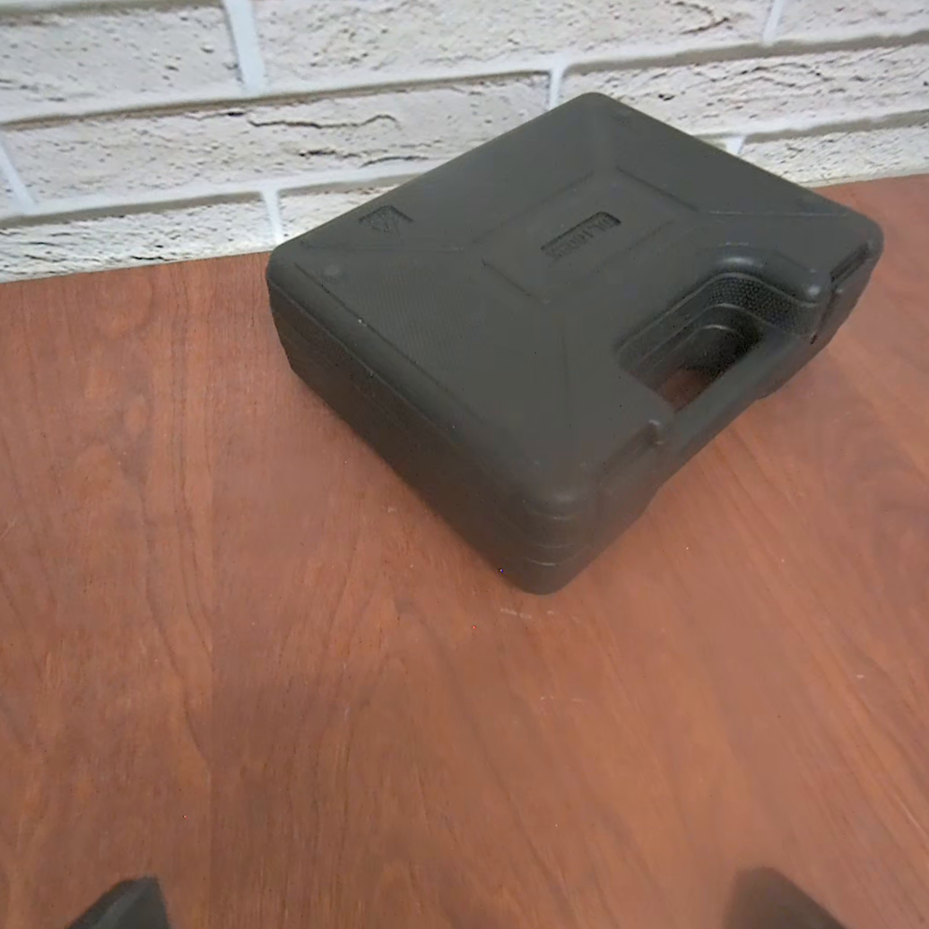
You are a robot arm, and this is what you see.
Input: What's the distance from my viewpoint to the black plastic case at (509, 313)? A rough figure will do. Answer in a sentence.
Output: The black plastic case appears at a camera distance of 10 inches.
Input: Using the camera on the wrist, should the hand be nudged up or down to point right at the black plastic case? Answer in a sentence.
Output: For the fingers to point right at the black plastic case, the wrist-cam view says move up.
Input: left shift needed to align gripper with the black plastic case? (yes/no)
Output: No
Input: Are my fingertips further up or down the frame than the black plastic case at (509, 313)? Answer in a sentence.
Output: In the frame, the fingertips appear further down.
